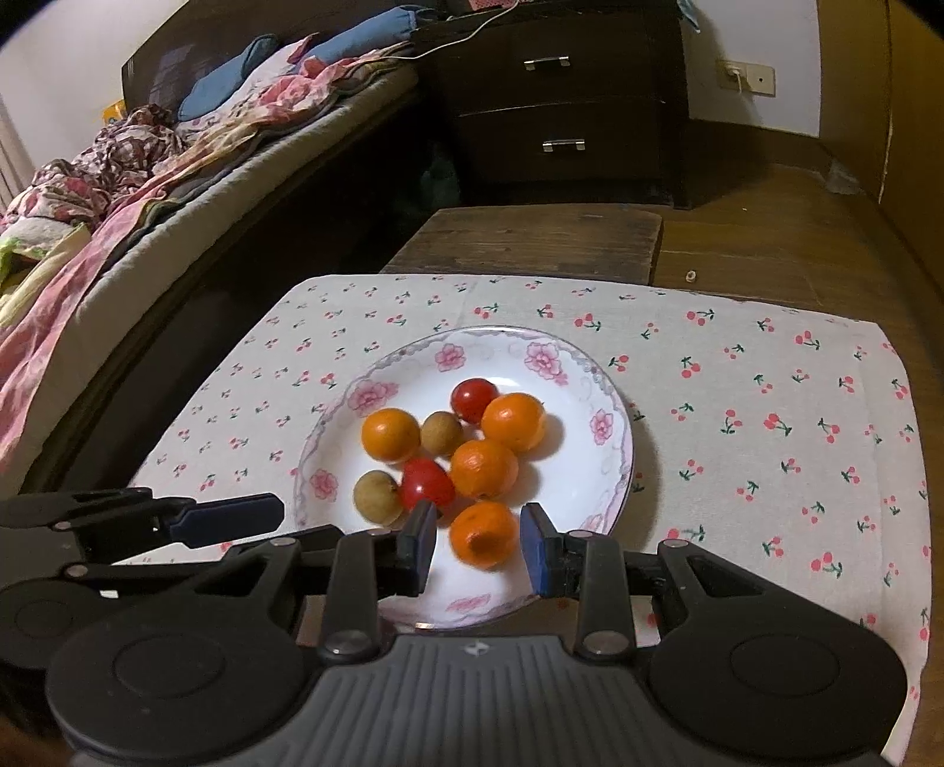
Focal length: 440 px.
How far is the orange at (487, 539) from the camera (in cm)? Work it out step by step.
True size ≈ 3.1 cm
Edge pixels: (466, 508), (502, 561)
Size in pixels = √((502 − 466)² + (561 − 508)²) = 64 px
Depth = focal length × true size ÷ size in pixels = 440 × 3.1 ÷ 64 = 21.3 cm
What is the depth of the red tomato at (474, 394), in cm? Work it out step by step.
True size ≈ 2.6 cm
Edge pixels: (460, 416), (484, 379)
Size in pixels = √((484 − 460)² + (416 − 379)²) = 44 px
Depth = focal length × true size ÷ size in pixels = 440 × 2.6 ÷ 44 = 26.0 cm
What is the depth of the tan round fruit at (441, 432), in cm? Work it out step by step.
True size ≈ 2.5 cm
Edge pixels: (426, 449), (457, 417)
Size in pixels = √((457 − 426)² + (449 − 417)²) = 45 px
Depth = focal length × true size ÷ size in pixels = 440 × 2.5 ÷ 45 = 24.4 cm
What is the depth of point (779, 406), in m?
0.22
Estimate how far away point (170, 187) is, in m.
0.41
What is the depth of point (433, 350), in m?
0.29
